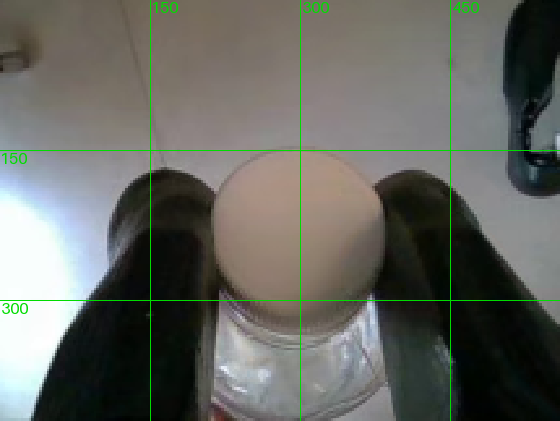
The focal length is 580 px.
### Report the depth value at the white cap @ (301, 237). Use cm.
It's 8.4 cm away.

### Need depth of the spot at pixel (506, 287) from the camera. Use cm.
6.9 cm.

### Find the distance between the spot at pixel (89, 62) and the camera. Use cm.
I'd say 70.0 cm.

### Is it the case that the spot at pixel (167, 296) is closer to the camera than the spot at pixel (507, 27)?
Yes.

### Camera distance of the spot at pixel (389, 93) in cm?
Roughly 63.9 cm from the viewpoint.

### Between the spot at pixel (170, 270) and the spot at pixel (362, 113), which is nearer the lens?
Looks like the spot at pixel (170, 270).

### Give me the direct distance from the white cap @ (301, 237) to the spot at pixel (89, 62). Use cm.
About 68.8 cm, straight-line.

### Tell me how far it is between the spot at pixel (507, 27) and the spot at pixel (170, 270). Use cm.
It comes to 61.4 cm.

